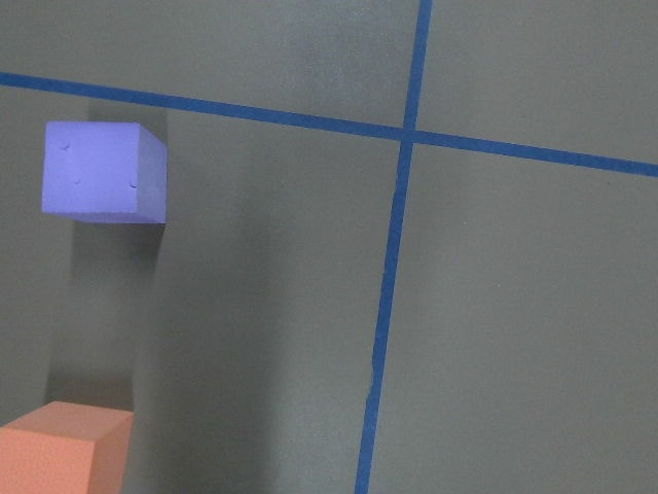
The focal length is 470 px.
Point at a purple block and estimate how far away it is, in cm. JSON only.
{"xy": [104, 167], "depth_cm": 31.0}
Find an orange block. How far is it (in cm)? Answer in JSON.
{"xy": [65, 448], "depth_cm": 29.5}
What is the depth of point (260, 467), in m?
0.36
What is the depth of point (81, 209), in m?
0.31
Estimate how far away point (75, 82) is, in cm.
37.4
